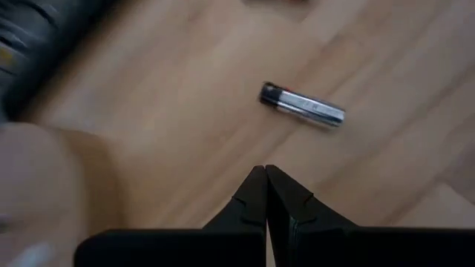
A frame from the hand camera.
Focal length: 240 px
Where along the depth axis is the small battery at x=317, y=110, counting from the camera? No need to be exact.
5 in
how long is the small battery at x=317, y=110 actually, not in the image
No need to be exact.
2 in
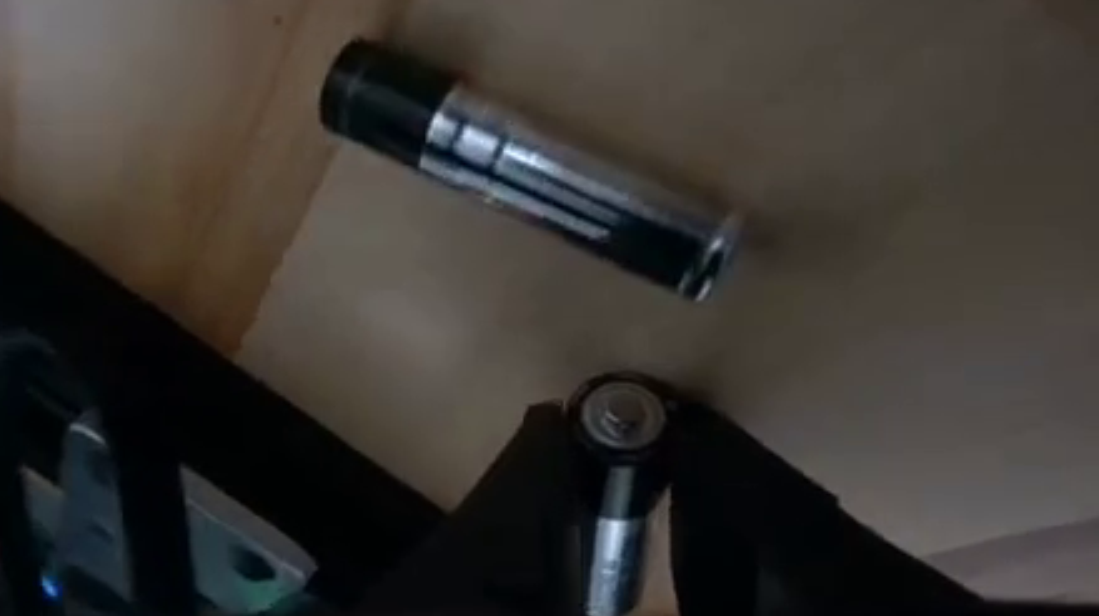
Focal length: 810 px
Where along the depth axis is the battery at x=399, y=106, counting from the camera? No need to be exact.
3 in
